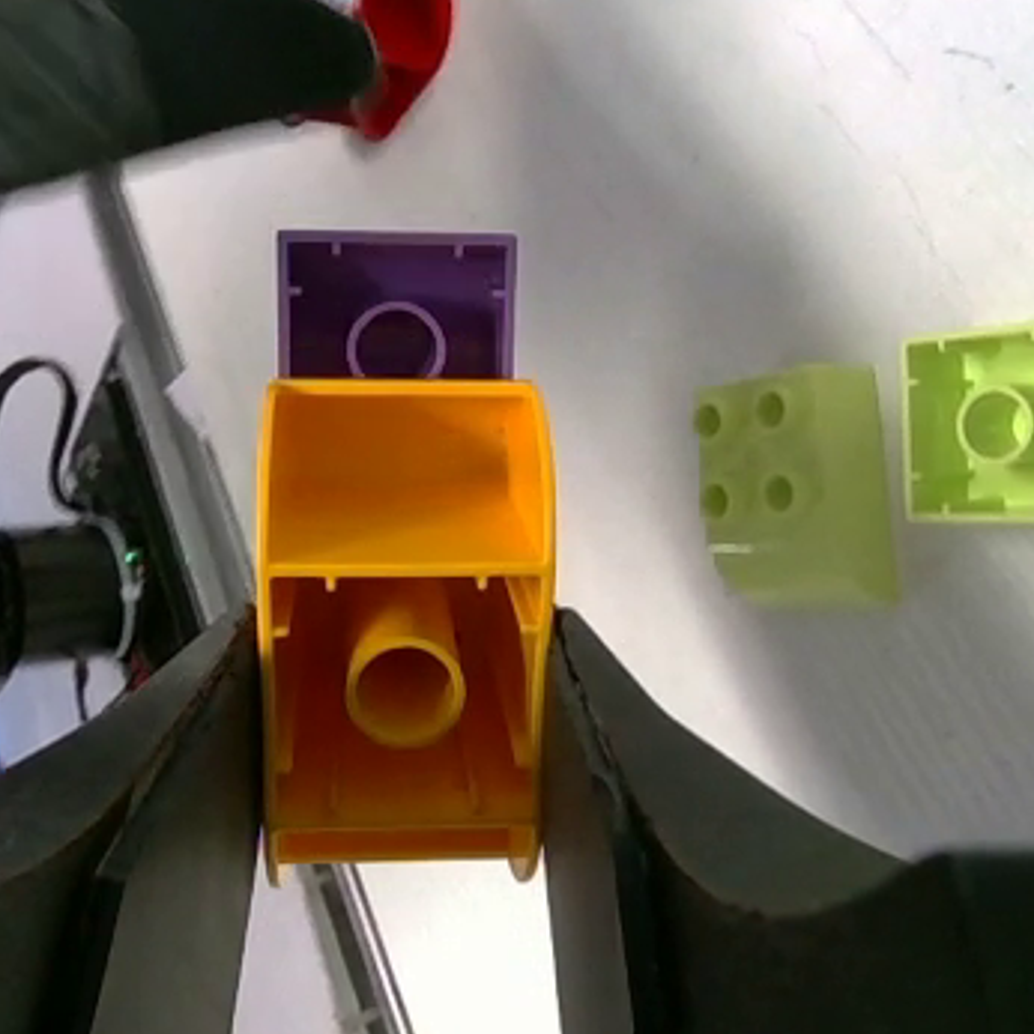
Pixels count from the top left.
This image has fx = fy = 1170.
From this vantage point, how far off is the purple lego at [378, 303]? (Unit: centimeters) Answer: 16.1 centimeters.
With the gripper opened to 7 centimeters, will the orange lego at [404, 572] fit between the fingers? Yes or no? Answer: Yes.
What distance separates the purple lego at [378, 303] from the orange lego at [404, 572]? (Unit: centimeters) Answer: 5.2 centimeters.
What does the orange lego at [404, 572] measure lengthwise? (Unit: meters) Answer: 0.054 meters.
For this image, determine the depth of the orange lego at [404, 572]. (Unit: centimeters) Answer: 12.3 centimeters.
